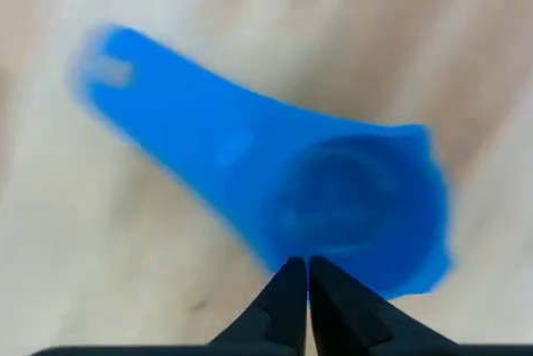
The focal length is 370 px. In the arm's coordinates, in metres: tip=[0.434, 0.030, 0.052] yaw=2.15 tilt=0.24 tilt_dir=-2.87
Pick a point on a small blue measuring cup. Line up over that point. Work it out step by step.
Small blue measuring cup: at (322, 182)
Going straight down, the gripper lands at: (288, 242)
Error right in the picture ≈ 0.013 m
Error up in the picture ≈ 0.025 m
Picture right, in the arm's axes = (cos(yaw), sin(yaw)) = (cos(2.15), sin(2.15)) = (-0.547, 0.837)
Picture up, in the arm's axes = (-sin(yaw), cos(yaw)) = (-0.837, -0.547)
Move = error right × picture right + error up × picture up = 0.013 × (-0.547, 0.837) + 0.025 × (-0.837, -0.547) = (-0.028, -0.003) m
New position = tip + move = (0.434, 0.030) + (-0.028, -0.003) = (0.406, 0.027) m
Distance to move = √((-0.028)² + (-0.003)²) = 0.028 m
Lined up to begin with (within 0.02 m)? 0.028 ≥ 0.02, so no
